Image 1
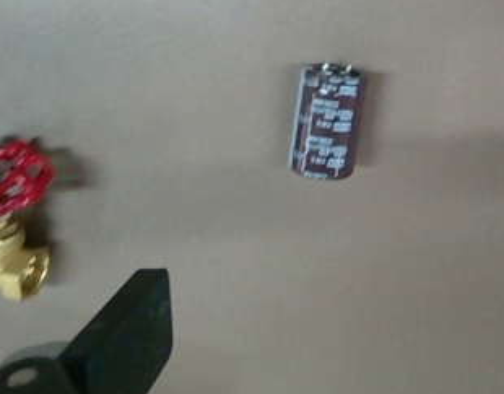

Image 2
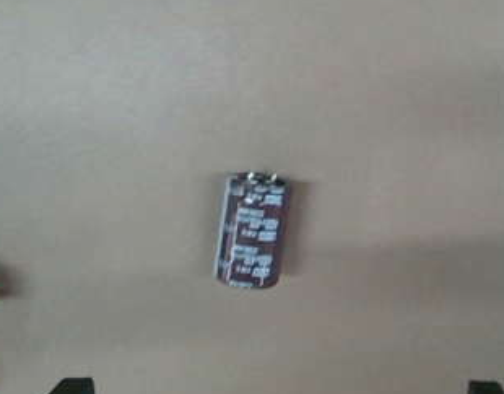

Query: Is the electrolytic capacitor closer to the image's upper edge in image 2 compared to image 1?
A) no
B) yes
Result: A)
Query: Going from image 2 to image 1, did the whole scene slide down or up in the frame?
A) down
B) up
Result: B)
